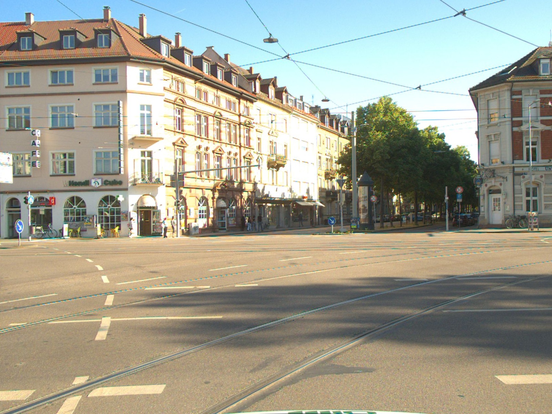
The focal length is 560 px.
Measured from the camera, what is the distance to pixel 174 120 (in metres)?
50.7

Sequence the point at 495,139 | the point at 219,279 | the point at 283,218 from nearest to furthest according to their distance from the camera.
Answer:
the point at 219,279 → the point at 495,139 → the point at 283,218

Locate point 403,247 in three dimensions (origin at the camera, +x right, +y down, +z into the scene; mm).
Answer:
(4879, 1490, 21159)

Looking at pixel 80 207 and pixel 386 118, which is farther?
pixel 386 118

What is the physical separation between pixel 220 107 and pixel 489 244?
40.9 m

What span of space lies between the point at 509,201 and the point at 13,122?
4234cm

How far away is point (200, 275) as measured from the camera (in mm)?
13634

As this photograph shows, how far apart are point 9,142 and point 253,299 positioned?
1802 inches

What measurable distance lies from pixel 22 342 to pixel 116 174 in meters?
42.4

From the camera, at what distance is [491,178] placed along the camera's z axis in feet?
148

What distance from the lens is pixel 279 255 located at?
18.9 m

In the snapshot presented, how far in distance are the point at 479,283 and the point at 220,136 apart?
164 feet

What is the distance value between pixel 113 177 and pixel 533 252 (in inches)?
1487

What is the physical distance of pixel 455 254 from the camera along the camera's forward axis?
57.1 feet

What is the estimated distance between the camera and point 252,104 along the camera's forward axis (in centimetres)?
6542

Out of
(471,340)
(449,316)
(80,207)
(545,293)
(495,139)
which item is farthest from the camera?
(80,207)

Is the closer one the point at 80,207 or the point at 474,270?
the point at 474,270

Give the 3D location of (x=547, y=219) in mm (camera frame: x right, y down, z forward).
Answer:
(21619, 970, 43393)

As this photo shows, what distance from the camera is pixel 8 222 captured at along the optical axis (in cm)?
4927

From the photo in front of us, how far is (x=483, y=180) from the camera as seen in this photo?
1812 inches

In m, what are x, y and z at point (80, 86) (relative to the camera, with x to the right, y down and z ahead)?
(-16.57, -9.79, 48.20)

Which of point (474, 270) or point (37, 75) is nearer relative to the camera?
point (474, 270)

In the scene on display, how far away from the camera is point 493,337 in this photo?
6444 millimetres
